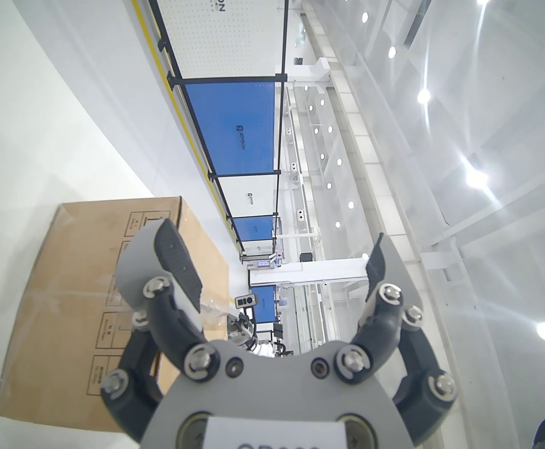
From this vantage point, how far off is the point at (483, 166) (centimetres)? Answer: Its depth is about 327.6 centimetres.
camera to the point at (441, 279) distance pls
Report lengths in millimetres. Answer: Around 4328 millimetres.
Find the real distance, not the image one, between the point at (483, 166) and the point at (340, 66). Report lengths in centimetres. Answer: Around 543.0 centimetres, point to point.
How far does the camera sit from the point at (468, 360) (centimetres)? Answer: Somewhere near 361.7 centimetres.
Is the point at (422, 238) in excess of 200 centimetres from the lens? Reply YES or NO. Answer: YES
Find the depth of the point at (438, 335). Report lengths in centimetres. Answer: Estimated at 419.4 centimetres.
